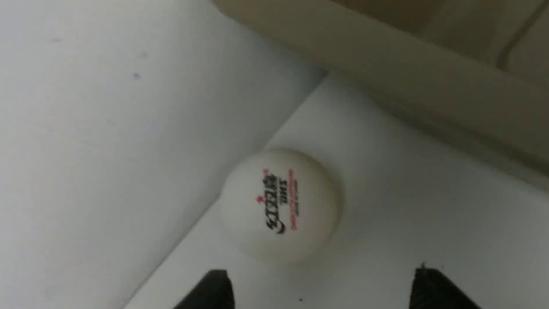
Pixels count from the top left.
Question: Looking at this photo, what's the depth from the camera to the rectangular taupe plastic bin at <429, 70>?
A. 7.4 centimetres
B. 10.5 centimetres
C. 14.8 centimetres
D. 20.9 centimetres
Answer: B

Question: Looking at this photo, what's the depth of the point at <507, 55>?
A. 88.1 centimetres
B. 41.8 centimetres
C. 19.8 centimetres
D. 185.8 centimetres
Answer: C

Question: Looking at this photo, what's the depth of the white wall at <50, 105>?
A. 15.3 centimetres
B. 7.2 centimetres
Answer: A

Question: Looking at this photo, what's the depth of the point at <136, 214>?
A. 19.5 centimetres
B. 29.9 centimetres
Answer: A

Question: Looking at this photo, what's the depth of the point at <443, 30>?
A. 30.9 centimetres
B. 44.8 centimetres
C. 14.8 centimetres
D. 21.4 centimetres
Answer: D

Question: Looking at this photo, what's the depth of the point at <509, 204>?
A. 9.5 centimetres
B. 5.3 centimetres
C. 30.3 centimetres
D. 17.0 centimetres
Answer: D

